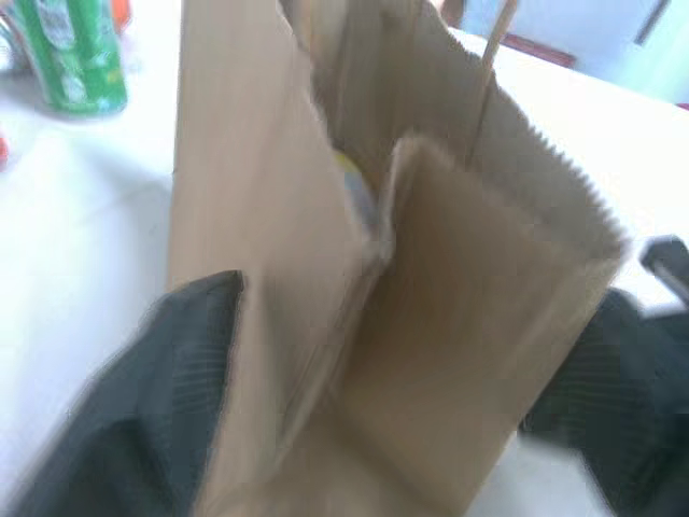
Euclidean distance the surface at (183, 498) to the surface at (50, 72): 31.3 centimeters
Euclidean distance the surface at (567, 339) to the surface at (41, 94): 38.5 centimeters
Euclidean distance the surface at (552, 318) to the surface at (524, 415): 2.2 centimeters
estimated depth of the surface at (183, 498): 6.5 centimeters
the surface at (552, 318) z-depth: 6.8 centimeters
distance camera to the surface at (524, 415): 7.8 centimeters
